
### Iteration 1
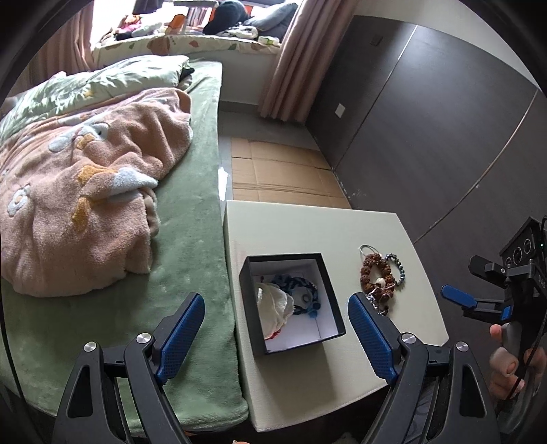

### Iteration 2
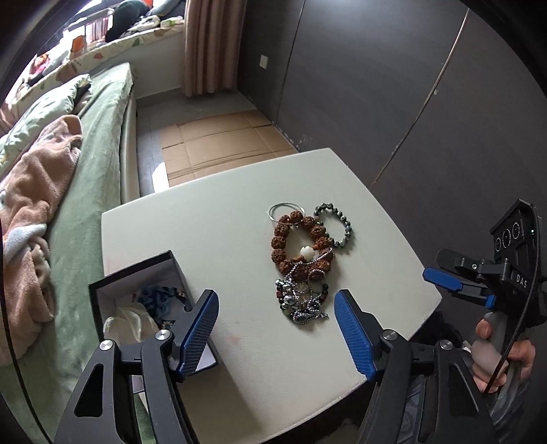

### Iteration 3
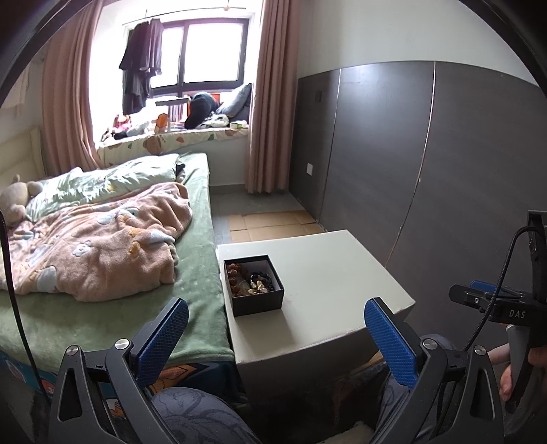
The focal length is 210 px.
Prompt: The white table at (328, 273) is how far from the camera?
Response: It's about 52.2 cm away.

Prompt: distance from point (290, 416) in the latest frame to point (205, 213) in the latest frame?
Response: Roughly 79.3 cm.

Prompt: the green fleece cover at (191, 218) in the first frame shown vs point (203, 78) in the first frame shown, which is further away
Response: It would be point (203, 78) in the first frame shown.

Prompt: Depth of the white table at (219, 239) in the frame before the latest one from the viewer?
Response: The depth is 25.9 cm.

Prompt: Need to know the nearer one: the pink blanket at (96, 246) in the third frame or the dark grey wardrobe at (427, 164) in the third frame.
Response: Pretty sure it's the pink blanket.

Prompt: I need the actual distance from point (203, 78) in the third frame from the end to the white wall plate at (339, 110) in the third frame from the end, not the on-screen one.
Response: Just about 92.8 cm.

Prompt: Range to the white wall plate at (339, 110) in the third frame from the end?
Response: Maybe 121.0 cm.

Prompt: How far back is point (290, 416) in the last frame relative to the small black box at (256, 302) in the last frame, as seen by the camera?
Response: Depth difference is 12.7 cm.

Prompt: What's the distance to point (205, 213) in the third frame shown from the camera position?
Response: Somewhere near 76.1 cm.

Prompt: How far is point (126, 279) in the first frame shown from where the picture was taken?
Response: Estimated at 22.7 cm.

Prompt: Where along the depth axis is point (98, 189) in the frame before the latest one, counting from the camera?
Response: I'd estimate 27.4 cm.

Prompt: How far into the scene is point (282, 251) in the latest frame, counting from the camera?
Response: It's roughly 58.9 cm from the lens.

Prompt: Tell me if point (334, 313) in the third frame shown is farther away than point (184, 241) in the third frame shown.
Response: Nope.

